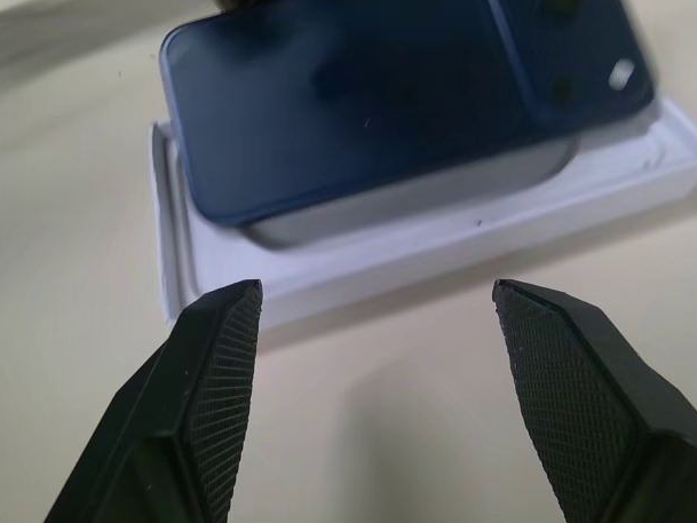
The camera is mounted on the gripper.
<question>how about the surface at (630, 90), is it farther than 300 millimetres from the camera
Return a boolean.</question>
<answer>false</answer>
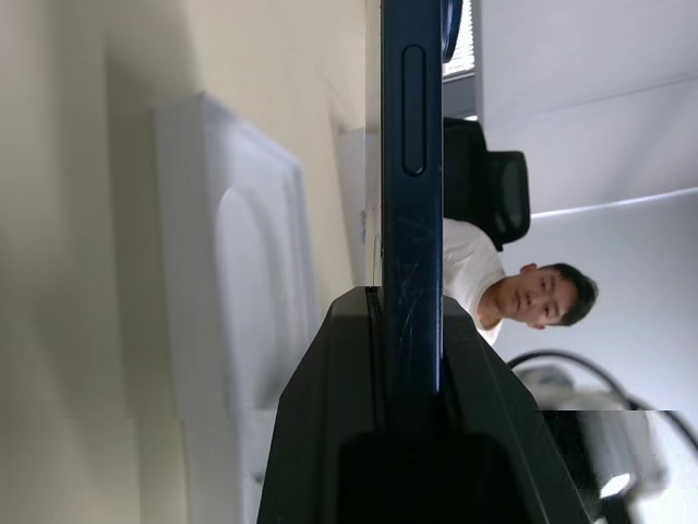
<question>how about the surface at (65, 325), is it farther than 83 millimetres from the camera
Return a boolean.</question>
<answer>true</answer>
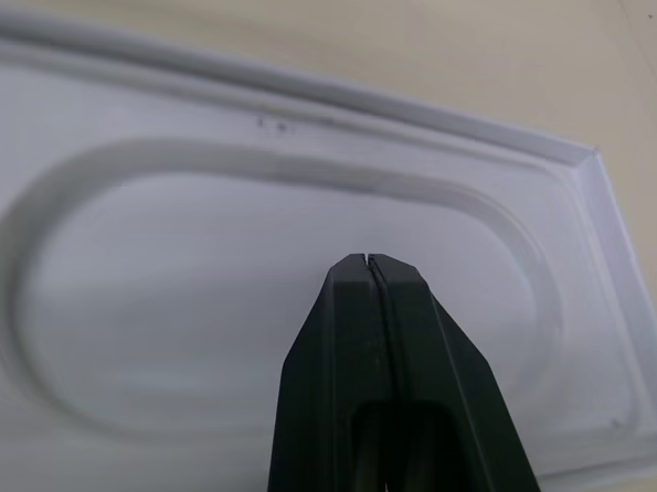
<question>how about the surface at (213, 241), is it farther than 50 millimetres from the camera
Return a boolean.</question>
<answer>true</answer>
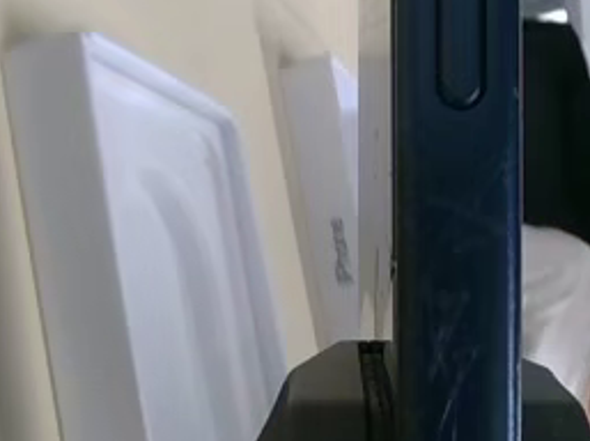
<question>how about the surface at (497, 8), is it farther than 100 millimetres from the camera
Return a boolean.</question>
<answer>false</answer>
